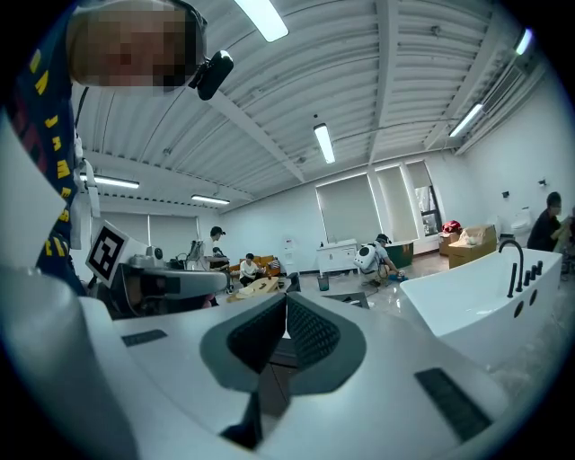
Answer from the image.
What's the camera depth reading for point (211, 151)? 6.9 feet
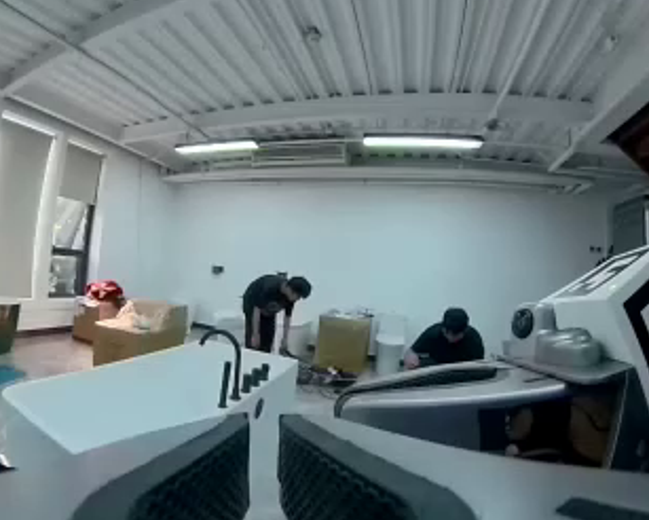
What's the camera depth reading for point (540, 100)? 8.6 feet
